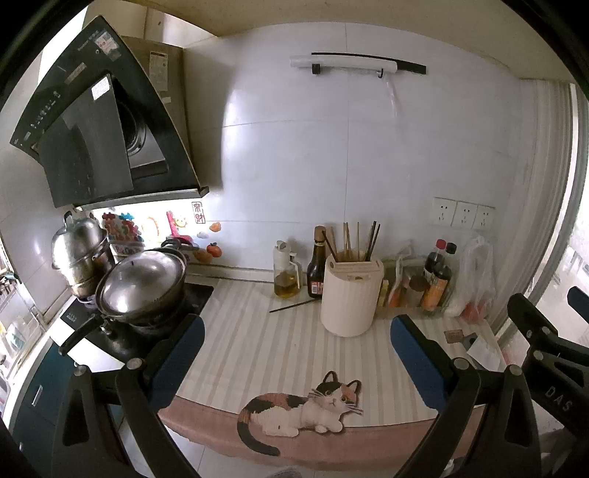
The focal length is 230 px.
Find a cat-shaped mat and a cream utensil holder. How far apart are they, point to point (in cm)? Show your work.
Cat-shaped mat: at (305, 409), depth: about 40.4 cm
Cream utensil holder: at (349, 296), depth: about 48.7 cm
Gap in the image plane: about 26.3 cm
Depth gap = 48.7 - 40.4 = 8.3 cm
Straight-line distance = sqrt(gap in the image plane^2 + depth gap^2) = sqrt(26.3^2 + 8.3^2) = 27.6 cm
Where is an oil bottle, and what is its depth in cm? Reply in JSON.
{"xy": [285, 273], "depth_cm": 66.2}
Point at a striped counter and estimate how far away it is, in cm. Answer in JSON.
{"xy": [258, 337], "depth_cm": 57.5}
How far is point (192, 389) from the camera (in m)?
0.429
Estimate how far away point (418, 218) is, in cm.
58.1
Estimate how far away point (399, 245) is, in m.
0.636
